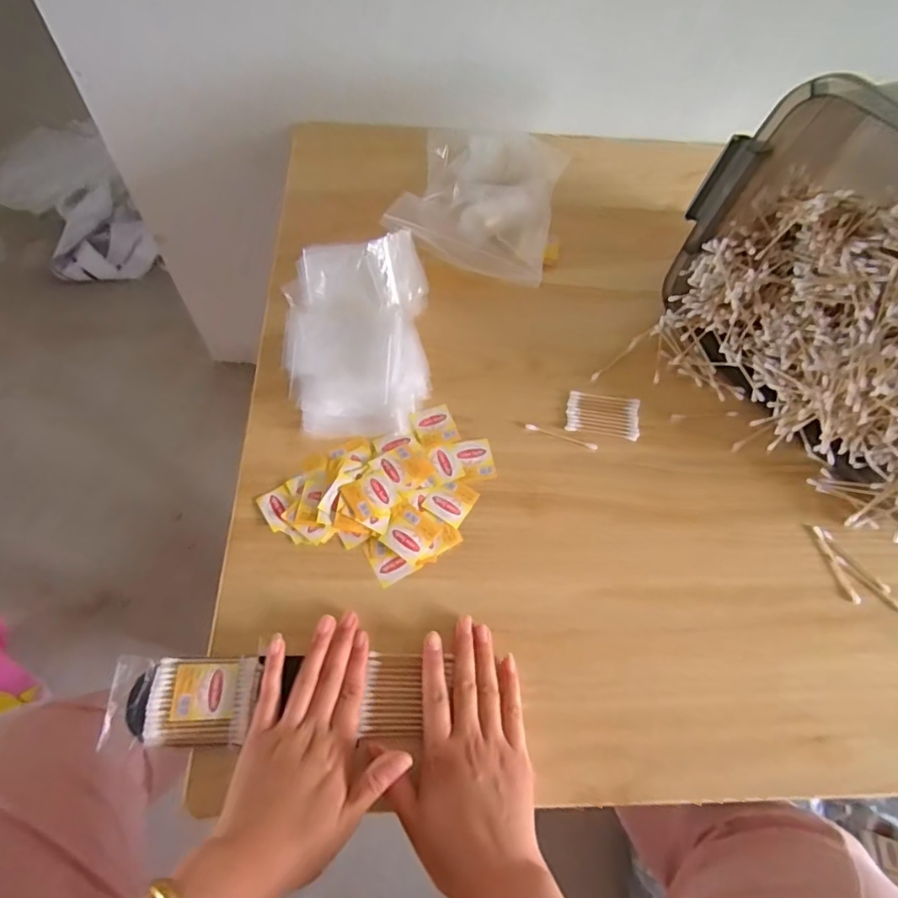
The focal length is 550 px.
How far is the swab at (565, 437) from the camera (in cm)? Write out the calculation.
Endpoints: (524, 425), (598, 448)
True size ≈ 7.5 cm
Size in pixels = √((598 - 524)² + (448 - 425)²) = 77 px
Distance = focal length · true size / size in pixels = 550 · 7.5 / 77 = 53.6 cm
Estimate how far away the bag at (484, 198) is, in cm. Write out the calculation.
Endpoints: (382, 215), (545, 256)
True size ≈ 19.8 cm
Size in pixels = √((545 - 382)² + (256 - 215)²) = 168 px
Distance = focal length · true size / size in pixels = 550 · 19.8 / 168 = 64.8 cm
